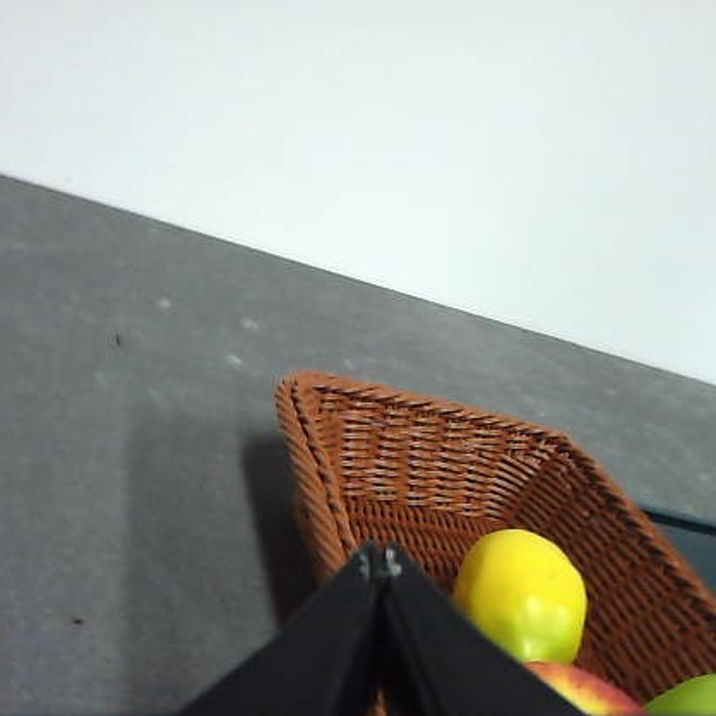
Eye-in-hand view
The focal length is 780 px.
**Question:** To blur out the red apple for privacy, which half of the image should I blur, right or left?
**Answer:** right

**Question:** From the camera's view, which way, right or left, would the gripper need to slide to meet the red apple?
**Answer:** right

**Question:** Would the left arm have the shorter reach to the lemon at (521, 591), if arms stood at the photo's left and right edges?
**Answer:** no

